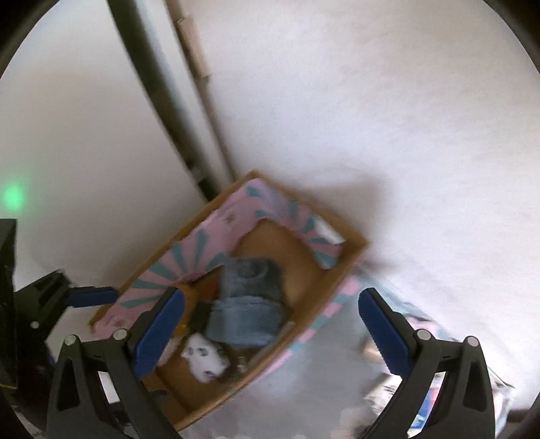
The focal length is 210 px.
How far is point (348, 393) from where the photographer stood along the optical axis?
0.617 ft

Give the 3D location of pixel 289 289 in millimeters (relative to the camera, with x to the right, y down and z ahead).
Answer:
(29, 86, 269)

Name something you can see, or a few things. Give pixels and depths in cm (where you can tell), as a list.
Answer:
- box (338, 294)
- blue cloth (250, 304): 21.7 cm

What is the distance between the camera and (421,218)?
14.3 cm

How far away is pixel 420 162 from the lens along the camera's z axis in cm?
11.5

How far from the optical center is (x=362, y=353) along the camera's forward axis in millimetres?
215

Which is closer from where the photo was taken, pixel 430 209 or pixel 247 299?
pixel 430 209

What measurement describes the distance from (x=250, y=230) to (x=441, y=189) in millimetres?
260

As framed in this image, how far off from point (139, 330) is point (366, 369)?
0.269 metres

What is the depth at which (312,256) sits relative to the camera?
28.9 cm

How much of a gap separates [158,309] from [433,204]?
0.190m

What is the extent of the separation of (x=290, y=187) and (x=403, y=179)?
154 millimetres

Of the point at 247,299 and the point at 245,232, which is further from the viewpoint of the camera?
the point at 245,232

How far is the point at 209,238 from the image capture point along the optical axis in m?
0.256

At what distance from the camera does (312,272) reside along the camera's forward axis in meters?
0.276

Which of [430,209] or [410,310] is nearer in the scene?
[430,209]

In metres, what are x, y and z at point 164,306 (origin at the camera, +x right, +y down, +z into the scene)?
(-0.045, 0.035, 0.078)

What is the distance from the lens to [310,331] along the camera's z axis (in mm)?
242
